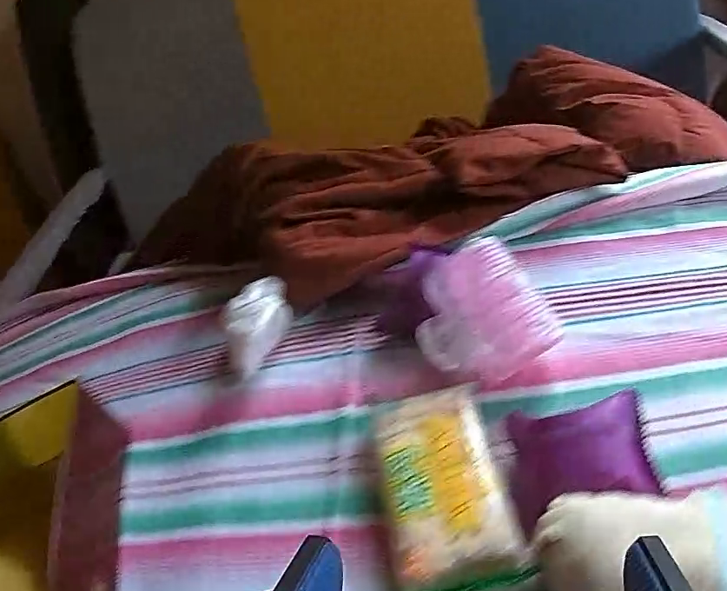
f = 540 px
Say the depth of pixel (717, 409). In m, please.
Relative to the camera, pixel (717, 409) sits at a depth of 0.213 meters.
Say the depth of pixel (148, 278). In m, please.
Relative to the camera, pixel (148, 278) sits at a depth of 0.467 meters.
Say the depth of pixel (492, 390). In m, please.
Relative to the camera, pixel (492, 390) sits at a depth of 0.263 meters.
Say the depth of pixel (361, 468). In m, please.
Relative to the camera, pixel (361, 468) sits at a depth of 0.250 meters.
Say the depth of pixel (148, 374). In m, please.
Relative to the camera, pixel (148, 374) sits at a depth of 0.367 meters.
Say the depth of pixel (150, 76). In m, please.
Relative to the camera, pixel (150, 76) sits at a depth of 0.888 meters.
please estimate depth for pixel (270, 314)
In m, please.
Pixel (270, 314) has a depth from the camera of 0.305 meters.
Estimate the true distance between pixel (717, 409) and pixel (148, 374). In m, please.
Pixel (717, 409) and pixel (148, 374) are 0.363 meters apart.
